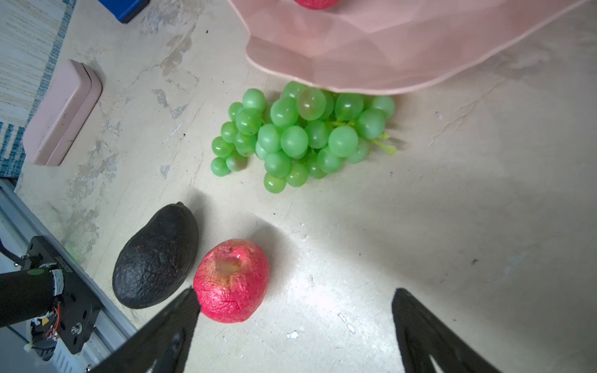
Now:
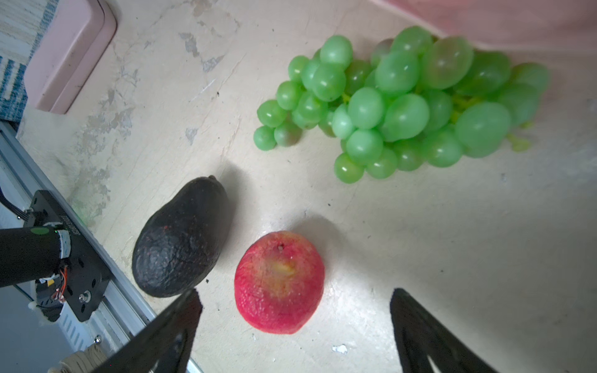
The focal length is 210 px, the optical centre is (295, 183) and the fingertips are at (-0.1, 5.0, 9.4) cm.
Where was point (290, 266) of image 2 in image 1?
[237, 265]
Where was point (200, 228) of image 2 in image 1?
[167, 245]
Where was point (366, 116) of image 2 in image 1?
[270, 143]
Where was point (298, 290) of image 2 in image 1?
[240, 281]
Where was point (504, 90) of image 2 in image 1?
[361, 115]
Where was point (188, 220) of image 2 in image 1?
[158, 239]
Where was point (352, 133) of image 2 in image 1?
[266, 156]
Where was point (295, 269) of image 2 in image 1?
[240, 266]
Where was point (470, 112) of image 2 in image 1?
[334, 134]
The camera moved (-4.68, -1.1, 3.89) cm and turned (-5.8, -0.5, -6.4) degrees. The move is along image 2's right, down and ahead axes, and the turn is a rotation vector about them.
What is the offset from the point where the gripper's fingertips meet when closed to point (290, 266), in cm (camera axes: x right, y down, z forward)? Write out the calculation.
In image 1: (237, 265)
Lens distortion: small
Without the rotation = (237, 265) rotated by (5.8, 0.5, 6.4) degrees = (233, 235)
Parallax in x = 233 - 290 = -57 px
Pixels from centre = 233 - 295 = -62 px
Depth = (focal length · move right - pixels from centre · move ahead) / parallax = (210 · (-4.68) - (-62) · 3.89) / (-57) = (-982.8 - (-241.18)) / (-57) = -741.62 / (-57) = 13.0 cm
Right of the camera ≈ -0.3 cm
Down from the camera ≈ 4.8 cm
Offset = (right, down, depth) - fingertips = (-0.3, 4.8, 13.0) - (-0.1, 5.0, 9.4) = (-0.2, -0.2, 3.6) cm
Would closing now pinch that exact spot? no
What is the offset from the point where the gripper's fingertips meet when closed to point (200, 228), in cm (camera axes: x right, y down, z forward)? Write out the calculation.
In image 1: (167, 245)
Lens distortion: small
Without the rotation = (167, 245) rotated by (5.8, 0.5, 6.4) degrees = (167, 208)
Parallax in x = 167 - 200 = -33 px
Pixels from centre = 167 - 295 = -128 px
Depth = (focal length · move right - pixels from centre · move ahead) / parallax = (210 · (-4.68) - (-128) · 3.89) / (-33) = (-982.8 - (-497.92)) / (-33) = -484.88 / (-33) = 14.7 cm
Right of the camera ≈ -6.7 cm
Down from the camera ≈ 2.9 cm
Offset = (right, down, depth) - fingertips = (-6.7, 2.9, 14.7) - (-0.1, 5.0, 9.4) = (-6.6, -2.1, 5.3) cm
Would closing now pinch that exact spot? no
